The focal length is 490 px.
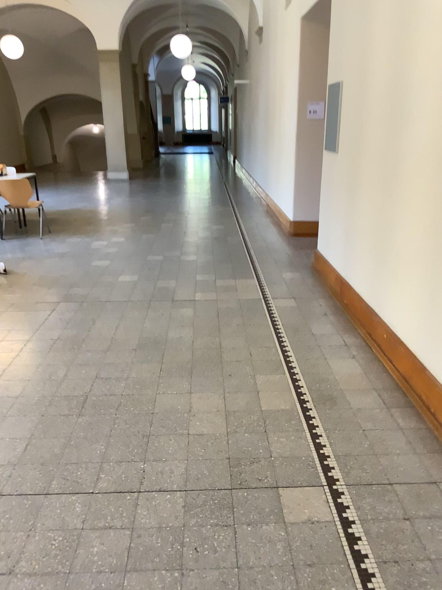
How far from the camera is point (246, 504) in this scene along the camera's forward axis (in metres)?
2.05

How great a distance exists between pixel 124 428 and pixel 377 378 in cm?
157

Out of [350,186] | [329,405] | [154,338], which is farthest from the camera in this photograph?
[350,186]

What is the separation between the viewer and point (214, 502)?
206 cm

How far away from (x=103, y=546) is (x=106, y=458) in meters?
0.51

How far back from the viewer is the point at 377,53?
11.0 feet

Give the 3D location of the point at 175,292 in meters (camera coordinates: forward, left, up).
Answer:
(4.54, 0.42, -0.04)

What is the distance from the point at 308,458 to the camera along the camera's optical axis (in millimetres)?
2316

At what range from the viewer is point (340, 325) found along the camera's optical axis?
386 centimetres

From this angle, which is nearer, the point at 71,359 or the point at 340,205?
the point at 71,359

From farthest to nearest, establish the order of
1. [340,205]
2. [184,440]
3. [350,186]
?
[340,205]
[350,186]
[184,440]

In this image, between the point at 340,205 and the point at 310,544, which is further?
the point at 340,205

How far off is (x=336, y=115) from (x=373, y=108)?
1035 mm

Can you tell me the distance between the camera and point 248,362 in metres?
3.28

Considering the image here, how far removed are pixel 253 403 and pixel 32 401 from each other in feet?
4.16

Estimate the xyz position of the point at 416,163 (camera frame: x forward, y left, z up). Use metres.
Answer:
(2.76, -1.11, 0.71)

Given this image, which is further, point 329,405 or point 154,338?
point 154,338

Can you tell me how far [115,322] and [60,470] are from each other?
174 cm

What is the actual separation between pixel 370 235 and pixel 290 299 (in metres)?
1.03

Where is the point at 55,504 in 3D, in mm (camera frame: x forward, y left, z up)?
(2055, 693, -908)

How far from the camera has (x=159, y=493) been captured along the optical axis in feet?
6.93

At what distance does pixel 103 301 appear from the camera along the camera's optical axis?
4324 millimetres

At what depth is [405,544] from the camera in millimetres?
1847
